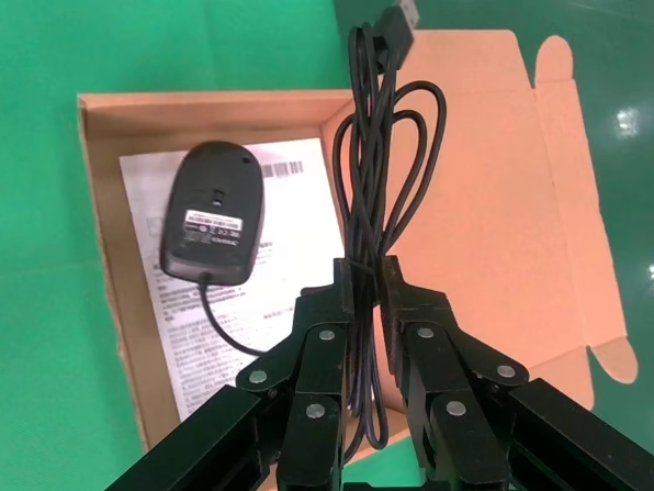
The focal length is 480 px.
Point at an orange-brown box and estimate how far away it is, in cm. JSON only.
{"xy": [104, 253], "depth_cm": 28.9}
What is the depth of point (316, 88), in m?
0.38
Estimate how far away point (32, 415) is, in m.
0.27
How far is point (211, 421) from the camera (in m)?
0.09
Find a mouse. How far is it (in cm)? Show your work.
Position in the image: (212, 211)
Opposite edges: (200, 287), (229, 143)
Size in the image = sqrt((229 - 200)^2 + (287 - 143)^2) = 147 px
Actual size ≈ 9.6 cm
Distance = focal length * actual size / size in the image = 480 * 9.6 / 147 = 31.3 cm
